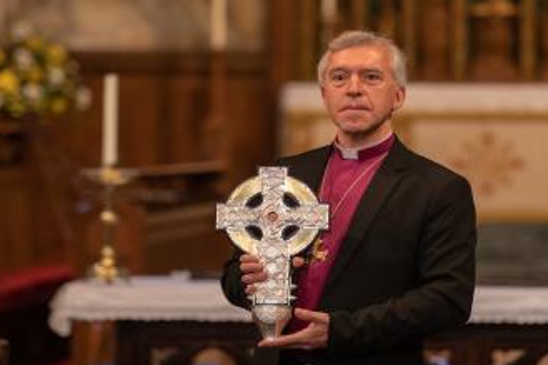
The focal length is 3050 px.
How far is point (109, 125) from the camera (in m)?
12.16
